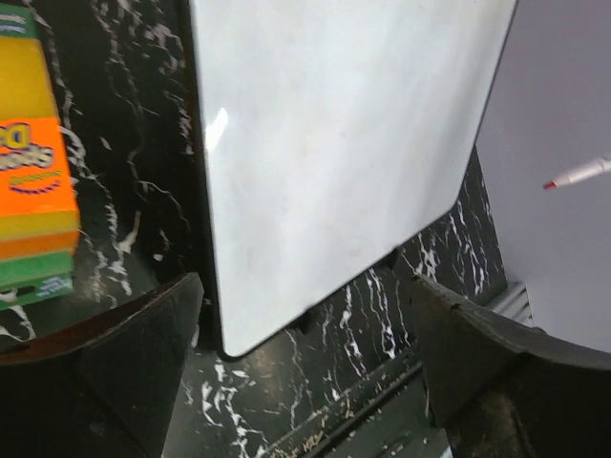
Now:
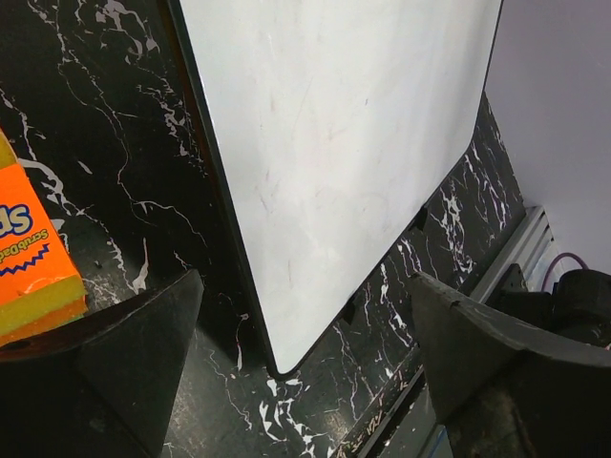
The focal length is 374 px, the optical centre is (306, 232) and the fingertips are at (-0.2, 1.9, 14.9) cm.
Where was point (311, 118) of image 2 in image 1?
[287, 133]
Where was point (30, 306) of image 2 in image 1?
[33, 224]
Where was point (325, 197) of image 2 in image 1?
[292, 203]
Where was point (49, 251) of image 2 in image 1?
[59, 186]
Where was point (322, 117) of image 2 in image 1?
[297, 135]
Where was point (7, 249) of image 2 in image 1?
[29, 176]
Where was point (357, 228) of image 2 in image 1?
[321, 242]
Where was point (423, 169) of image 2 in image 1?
[397, 212]
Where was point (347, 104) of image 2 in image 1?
[323, 131]
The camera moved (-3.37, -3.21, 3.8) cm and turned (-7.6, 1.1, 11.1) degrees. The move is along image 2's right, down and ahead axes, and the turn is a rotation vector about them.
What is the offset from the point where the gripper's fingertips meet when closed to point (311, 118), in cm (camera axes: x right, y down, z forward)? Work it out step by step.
In image 1: (287, 133)
Lens distortion: small
Corrected for the turn = (287, 133) rotated by (7.6, -1.1, -11.1) degrees = (254, 84)
Shift in x = 254 - 311 = -57 px
Pixels from centre = 254 - 306 = -52 px
Depth = (focal length · move right - pixels from centre · move ahead) / shift = (374 · (-3.37) - (-52) · 3.8) / (-57) = (-1260.38 - (-197.6)) / (-57) = -1062.78 / (-57) = 18.6 cm
Right of the camera = (x - centre x) · depth / focal length = (311 - 306) · 18.6 / 374 = 0.2 cm
Down from the camera = (y - centre y) · depth / focal length = (118 - 232) · 18.6 / 374 = -5.7 cm
From the fingertips = (right, down, depth) - fingertips = (0.2, -5.7, 18.6) - (-0.2, 1.9, 14.9) = (0.4, -7.6, 3.7) cm
Between the fingers? no
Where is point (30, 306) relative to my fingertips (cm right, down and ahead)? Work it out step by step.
In image 1: (33, 224)
Lens distortion: small
Corrected for the turn = (33, 224) rotated by (7.6, -1.1, -11.1) degrees = (20, 228)
Shift in y = 228 - 306 = -78 px
Pixels from centre = 228 - 232 = -4 px
Depth = (focal length · move down - pixels from centre · move ahead) / shift = (374 · (-3.21) - (-4) · 3.8) / (-78) = (-1200.54 - (-15.2)) / (-78) = -1185.34 / (-78) = 15.2 cm
Right of the camera ≈ -11.5 cm
Down from the camera ≈ 3.0 cm
From the fingertips = (right, down, depth) - fingertips = (-11.5, 3.0, 15.2) - (-0.2, 1.9, 14.9) = (-11.3, 1.1, 0.3) cm
Between the fingers? no
